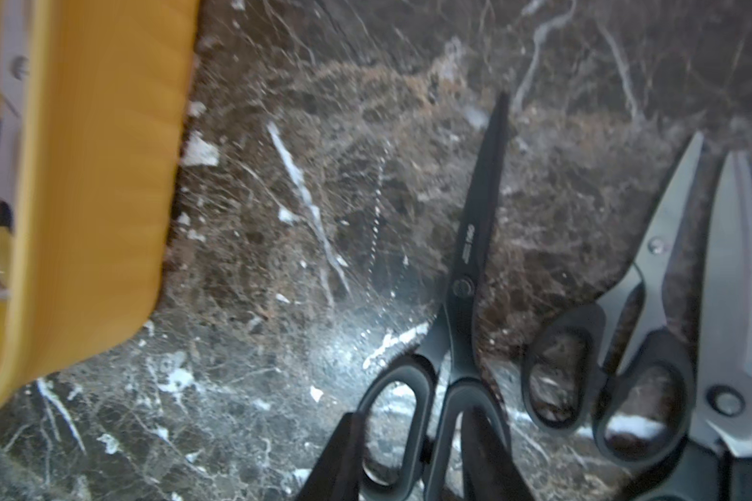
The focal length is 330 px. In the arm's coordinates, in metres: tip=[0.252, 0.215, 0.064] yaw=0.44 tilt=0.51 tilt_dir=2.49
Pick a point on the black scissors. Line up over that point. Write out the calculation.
Black scissors: pixel (414, 368)
Spot straight below the gripper: (437, 365)
Offset right in the picture ≈ -0.009 m
Offset up in the picture ≈ -0.001 m
Picture right, in the arm's axes = (cos(yaw), sin(yaw)) = (cos(0.44), sin(0.44)) = (0.905, 0.426)
Picture up, in the arm's axes = (-sin(yaw), cos(yaw)) = (-0.426, 0.905)
Move = offset right × picture right + offset up × picture up = -0.009 × (0.905, 0.426) + (-0.001) × (-0.426, 0.905) = (-0.008, -0.005) m
New position = tip + move = (0.252, 0.215) + (-0.008, -0.005) = (0.244, 0.210) m
Distance to move = √((-0.008)² + (-0.005)²) = 0.009 m
Already lined up (within 0.02 m)? 0.009 < 0.02, so yes
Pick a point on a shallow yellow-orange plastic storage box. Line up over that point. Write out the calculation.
Shallow yellow-orange plastic storage box: pixel (114, 15)
Spot straight below the gripper: (437, 365)
Offset right in the picture ≈ -0.112 m
Offset up in the picture ≈ 0.129 m
Picture right, in the arm's axes = (cos(yaw), sin(yaw)) = (cos(0.44), sin(0.44)) = (0.905, 0.426)
Picture up, in the arm's axes = (-sin(yaw), cos(yaw)) = (-0.426, 0.905)
Move = offset right × picture right + offset up × picture up = -0.112 × (0.905, 0.426) + 0.129 × (-0.426, 0.905) = (-0.156, 0.069) m
New position = tip + move = (0.252, 0.215) + (-0.156, 0.069) = (0.096, 0.284) m
Distance to move = √((-0.156)² + 0.069²) = 0.171 m
Already lined up (within 0.02 m)? 0.171 ≥ 0.02, so no
